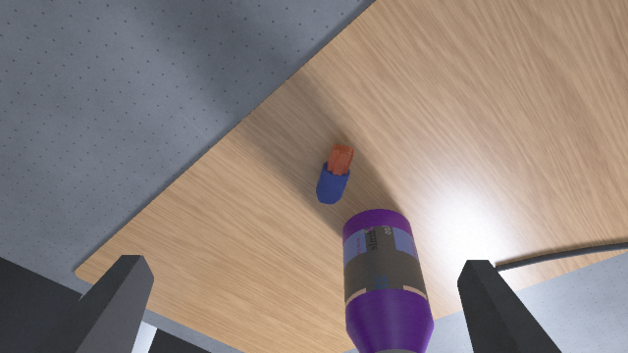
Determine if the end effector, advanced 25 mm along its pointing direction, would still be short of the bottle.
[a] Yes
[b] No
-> [a]
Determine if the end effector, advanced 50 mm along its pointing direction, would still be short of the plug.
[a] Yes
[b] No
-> [a]
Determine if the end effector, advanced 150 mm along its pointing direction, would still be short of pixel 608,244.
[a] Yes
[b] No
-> [b]
